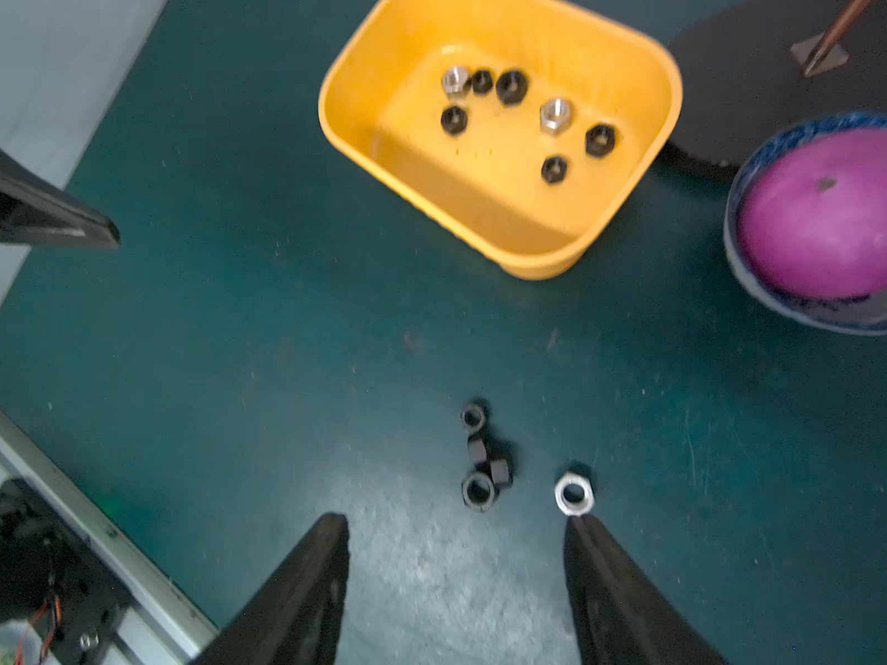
Where, left or right, would the pink ball near column 849, row 212 be in a left-right mirrored copy of the picture? left
Bucketing x into two bins where bin 0 is the left half, which does the pink ball near column 849, row 212 fall in, column 1 or column 0? column 1
When adding a border on one side to centre the blue-patterned bowl near column 883, row 313, which side gets the border, right or left? right
